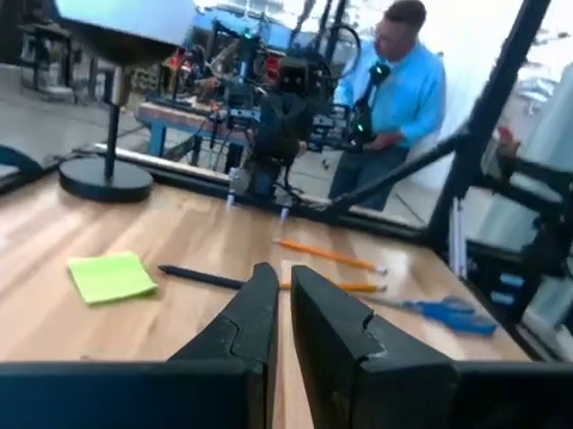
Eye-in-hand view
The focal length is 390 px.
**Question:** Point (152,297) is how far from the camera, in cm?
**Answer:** Point (152,297) sits about 40.2 cm away.

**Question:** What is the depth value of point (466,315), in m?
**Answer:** Its depth is about 0.544 m.

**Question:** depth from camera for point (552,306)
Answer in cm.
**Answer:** Maybe 275.8 cm.

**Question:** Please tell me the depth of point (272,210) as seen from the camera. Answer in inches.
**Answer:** Its depth is about 30.1 in.

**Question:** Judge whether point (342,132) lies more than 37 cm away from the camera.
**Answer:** Yep.

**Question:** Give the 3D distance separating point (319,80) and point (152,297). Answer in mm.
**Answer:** ~446 mm

